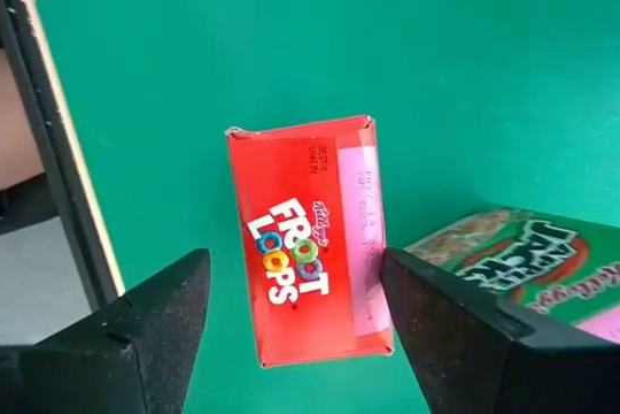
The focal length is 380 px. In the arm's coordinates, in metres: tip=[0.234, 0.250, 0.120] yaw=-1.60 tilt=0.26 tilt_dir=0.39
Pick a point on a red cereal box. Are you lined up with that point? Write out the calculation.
Red cereal box: pixel (307, 166)
Going straight down, the gripper lands at: (304, 268)
Offset right in the image ≈ 0.000 m
Offset up in the image ≈ 0.029 m
Image right, in the arm's axes = (cos(yaw), sin(yaw)) = (cos(-1.60), sin(-1.60)) = (-0.029, -1.000)
Image up, in the arm's axes = (-sin(yaw), cos(yaw)) = (1.000, -0.029)
Move = offset right × image right + offset up × image up = 0.000 × (-0.029, -1.000) + 0.029 × (1.000, -0.029) = (0.029, -0.001) m
New position = tip + move = (0.234, 0.250) + (0.029, -0.001) = (0.263, 0.249) m
Distance to move = √(0.029² + (-0.001)²) = 0.029 m
Lined up (within 0.02 m)? 0.029 ≥ 0.02, so no
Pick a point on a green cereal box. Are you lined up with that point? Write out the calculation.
Green cereal box: pixel (556, 262)
Going straight down, the gripper lands at: (304, 268)
Offset right in the image ≈ 0.094 m
Offset up in the image ≈ -0.006 m
Image right, in the arm's axes = (cos(yaw), sin(yaw)) = (cos(-1.60), sin(-1.60)) = (-0.029, -1.000)
Image up, in the arm's axes = (-sin(yaw), cos(yaw)) = (1.000, -0.029)
Move = offset right × image right + offset up × image up = 0.094 × (-0.029, -1.000) + (-0.006) × (1.000, -0.029) = (-0.009, -0.094) m
New position = tip + move = (0.234, 0.250) + (-0.009, -0.094) = (0.225, 0.156) m
Distance to move = √((-0.009)² + (-0.094)²) = 0.094 m
Lined up (within 0.02 m)? 0.094 ≥ 0.02, so no
